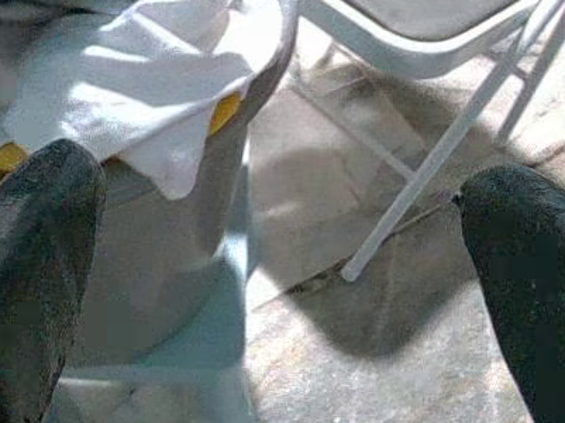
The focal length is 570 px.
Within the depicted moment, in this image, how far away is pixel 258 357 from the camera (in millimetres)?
811

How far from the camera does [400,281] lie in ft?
2.941

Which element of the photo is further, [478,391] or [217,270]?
[478,391]

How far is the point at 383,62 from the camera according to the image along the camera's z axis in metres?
0.589

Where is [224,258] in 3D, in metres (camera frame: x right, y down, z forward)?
(-0.057, 0.046, 0.561)

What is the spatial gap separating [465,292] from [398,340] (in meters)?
0.139

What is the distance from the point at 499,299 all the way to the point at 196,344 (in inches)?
17.77

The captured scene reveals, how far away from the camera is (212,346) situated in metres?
0.522

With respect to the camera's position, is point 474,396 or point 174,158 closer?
point 174,158

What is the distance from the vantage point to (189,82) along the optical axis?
0.218 metres

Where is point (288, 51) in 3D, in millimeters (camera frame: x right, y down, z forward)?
(3, -83, 292)

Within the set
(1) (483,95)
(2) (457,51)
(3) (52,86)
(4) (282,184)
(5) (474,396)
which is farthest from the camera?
(4) (282,184)

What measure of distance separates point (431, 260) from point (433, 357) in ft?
0.512

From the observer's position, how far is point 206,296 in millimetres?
520

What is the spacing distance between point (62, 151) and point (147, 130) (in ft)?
0.402

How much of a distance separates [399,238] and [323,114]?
0.916ft

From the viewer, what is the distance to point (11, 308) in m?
0.063

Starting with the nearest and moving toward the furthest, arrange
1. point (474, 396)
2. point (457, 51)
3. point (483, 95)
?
1. point (457, 51)
2. point (483, 95)
3. point (474, 396)

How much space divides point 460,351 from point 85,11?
0.763 meters

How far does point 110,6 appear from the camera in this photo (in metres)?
0.213

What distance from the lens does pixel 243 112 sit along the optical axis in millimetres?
267

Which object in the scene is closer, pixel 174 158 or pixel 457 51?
pixel 174 158

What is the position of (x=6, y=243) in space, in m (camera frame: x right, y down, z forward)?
(-0.033, 0.004, 0.066)
